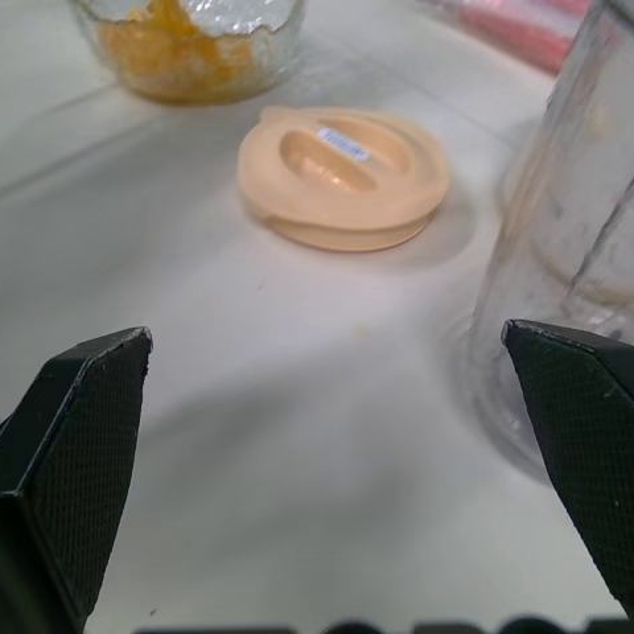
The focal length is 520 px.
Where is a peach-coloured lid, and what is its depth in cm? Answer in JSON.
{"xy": [342, 178], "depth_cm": 32.8}
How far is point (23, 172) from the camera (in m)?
0.34
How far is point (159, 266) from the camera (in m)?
0.29
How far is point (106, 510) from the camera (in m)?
0.07
